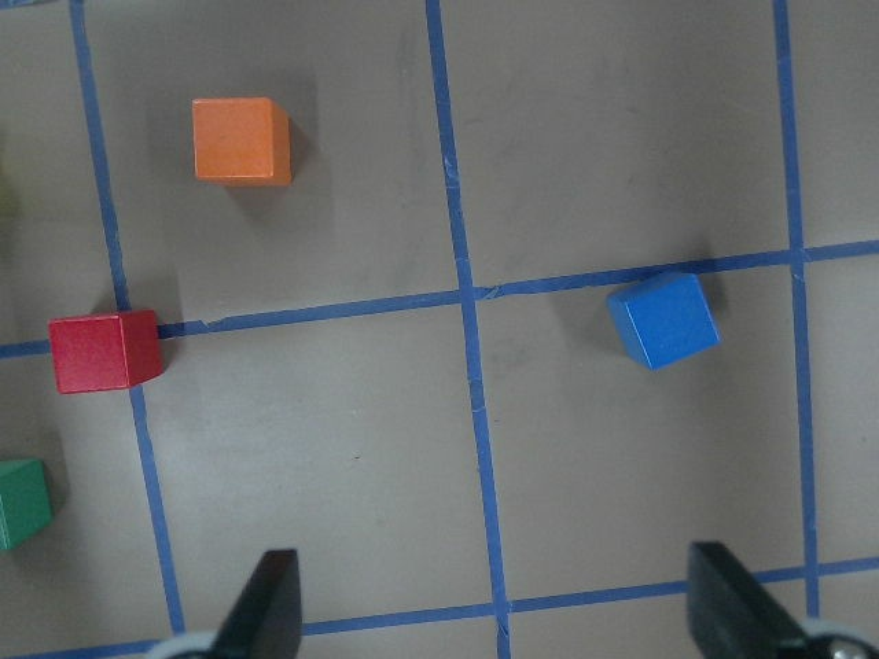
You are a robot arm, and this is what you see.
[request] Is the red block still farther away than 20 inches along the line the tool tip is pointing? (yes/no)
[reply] No.
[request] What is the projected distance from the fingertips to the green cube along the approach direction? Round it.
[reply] About 11 inches, forward only.
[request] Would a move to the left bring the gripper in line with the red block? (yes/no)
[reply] Yes.
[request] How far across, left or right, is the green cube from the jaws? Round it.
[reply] Best guess: 12 inches to the left.
